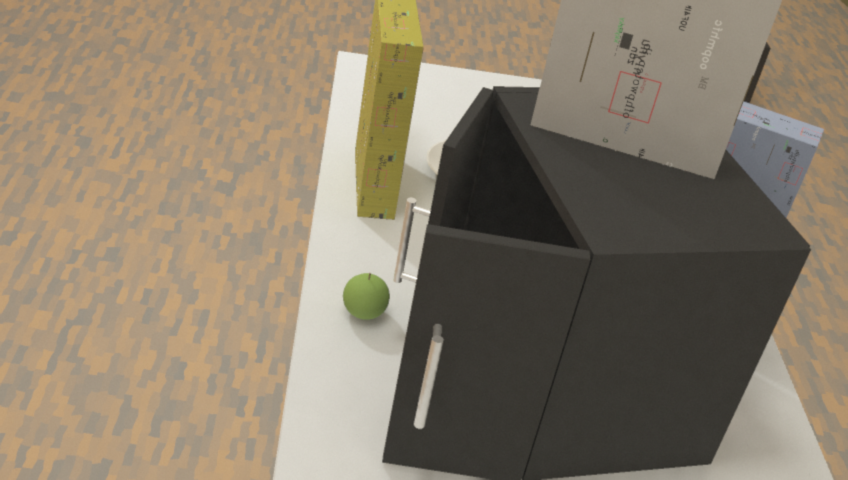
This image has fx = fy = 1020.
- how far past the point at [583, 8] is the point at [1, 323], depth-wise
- approx. 1.440 m
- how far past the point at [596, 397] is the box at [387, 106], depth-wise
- approx. 0.319 m
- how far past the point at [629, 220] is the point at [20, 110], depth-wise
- approx. 2.275 m
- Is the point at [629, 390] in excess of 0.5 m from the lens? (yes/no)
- yes
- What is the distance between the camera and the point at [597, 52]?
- approx. 1.073 m
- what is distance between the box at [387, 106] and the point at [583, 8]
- approx. 0.412 m
